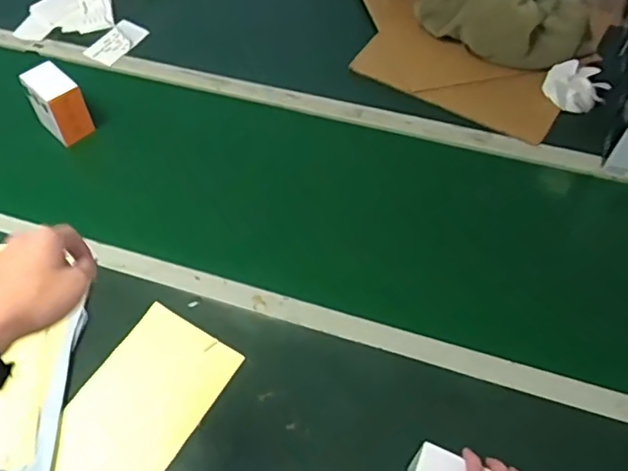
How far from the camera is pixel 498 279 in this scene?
1238 millimetres

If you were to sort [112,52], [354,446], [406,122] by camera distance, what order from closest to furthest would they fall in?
[354,446] < [406,122] < [112,52]

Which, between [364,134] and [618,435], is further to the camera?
[364,134]

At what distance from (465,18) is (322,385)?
2.421 feet

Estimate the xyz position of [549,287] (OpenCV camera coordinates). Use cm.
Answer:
(45.5, 10.2, 120.6)

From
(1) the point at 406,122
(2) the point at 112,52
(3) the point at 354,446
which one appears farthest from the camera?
(2) the point at 112,52

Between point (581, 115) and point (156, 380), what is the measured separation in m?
0.864

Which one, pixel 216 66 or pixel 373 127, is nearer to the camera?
pixel 373 127

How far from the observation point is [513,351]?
132.0 centimetres

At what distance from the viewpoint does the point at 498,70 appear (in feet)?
3.826

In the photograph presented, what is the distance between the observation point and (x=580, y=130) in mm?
1122

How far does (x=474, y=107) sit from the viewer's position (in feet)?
3.574

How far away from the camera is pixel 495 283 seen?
1245 mm

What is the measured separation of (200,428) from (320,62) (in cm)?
72.3

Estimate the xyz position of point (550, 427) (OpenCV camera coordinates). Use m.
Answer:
(0.303, 0.247, 0.801)

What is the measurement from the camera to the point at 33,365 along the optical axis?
79.5 cm

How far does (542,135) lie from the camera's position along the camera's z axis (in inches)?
42.70

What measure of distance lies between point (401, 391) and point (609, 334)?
0.618 metres

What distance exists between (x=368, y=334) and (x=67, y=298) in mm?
522

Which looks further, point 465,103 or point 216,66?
point 216,66

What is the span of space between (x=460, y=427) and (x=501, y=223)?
49.7 centimetres

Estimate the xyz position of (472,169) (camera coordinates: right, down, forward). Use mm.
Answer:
(287, -119, 1115)

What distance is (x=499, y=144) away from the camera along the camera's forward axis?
1.068 m
